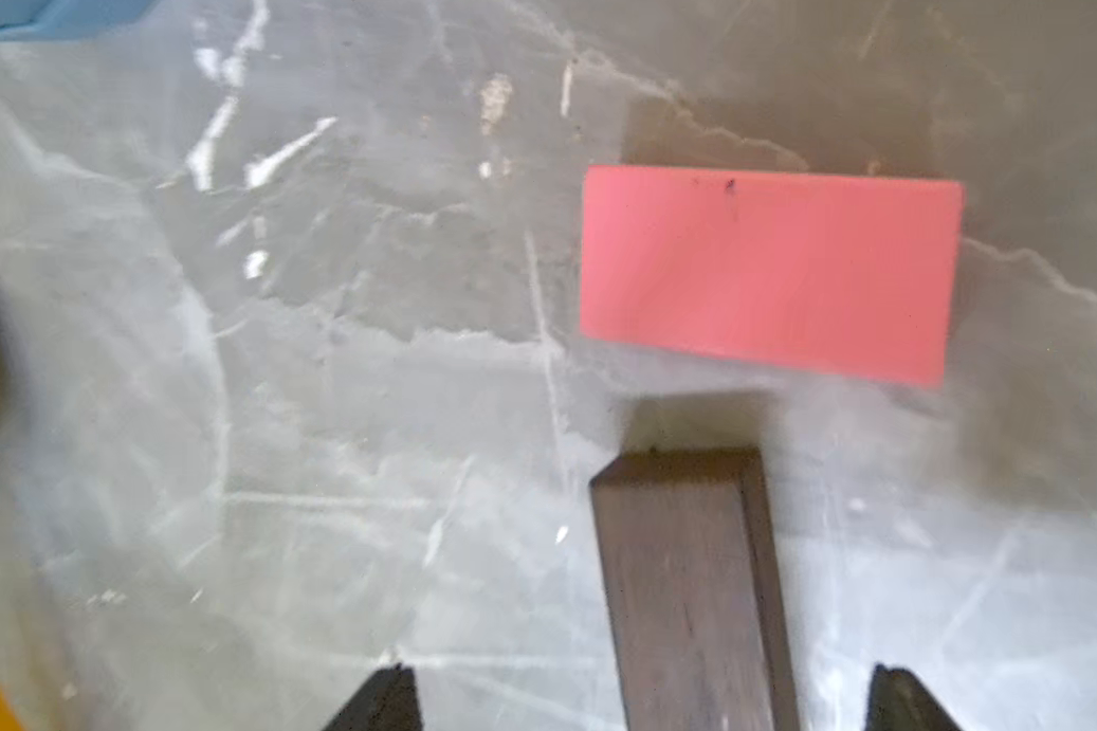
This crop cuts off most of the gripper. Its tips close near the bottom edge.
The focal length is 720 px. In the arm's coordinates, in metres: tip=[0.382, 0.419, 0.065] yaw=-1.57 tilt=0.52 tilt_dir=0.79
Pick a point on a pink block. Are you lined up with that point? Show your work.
Pink block: at (773, 276)
Spot straight below the gripper: (701, 595)
Offset right in the image ≈ 0.011 m
Offset up in the image ≈ 0.053 m
Image right, in the arm's axes = (cos(yaw), sin(yaw)) = (cos(-1.57), sin(-1.57)) = (0.001, -1.000)
Image up, in the arm's axes = (-sin(yaw), cos(yaw)) = (1.000, 0.001)
Move = offset right × image right + offset up × image up = 0.011 × (0.001, -1.000) + 0.053 × (1.000, 0.001) = (0.053, -0.011) m
Target = tip + move = (0.382, 0.419) + (0.053, -0.011) = (0.435, 0.408) m
Distance to move = √(0.053² + (-0.011)²) = 0.054 m
Lined up (within 0.02 m)? 0.054 ≥ 0.02, so no
